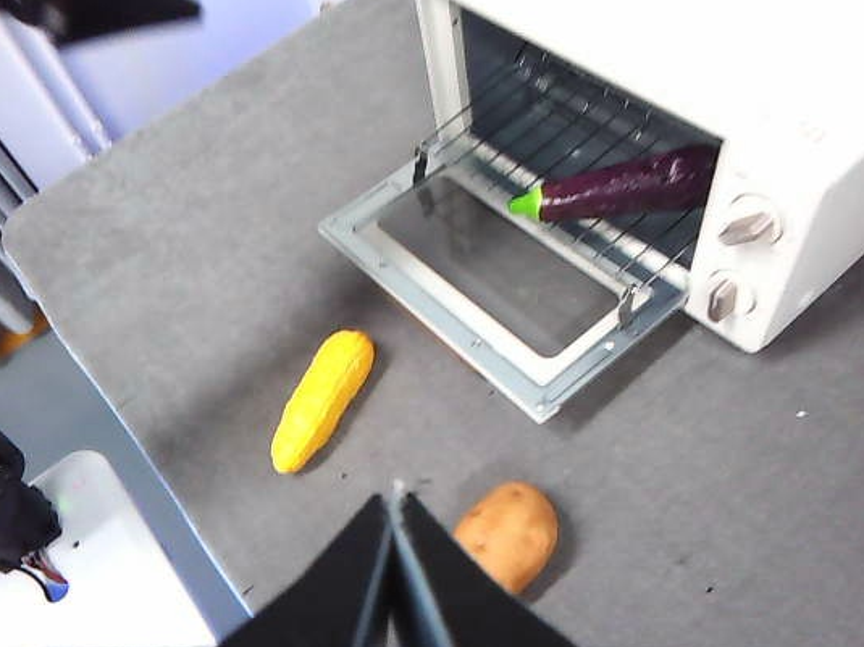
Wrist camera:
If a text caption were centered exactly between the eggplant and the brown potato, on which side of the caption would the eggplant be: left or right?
right
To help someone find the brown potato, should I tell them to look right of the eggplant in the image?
no
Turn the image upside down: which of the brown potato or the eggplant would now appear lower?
the eggplant
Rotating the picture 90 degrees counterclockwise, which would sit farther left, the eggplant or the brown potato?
the eggplant
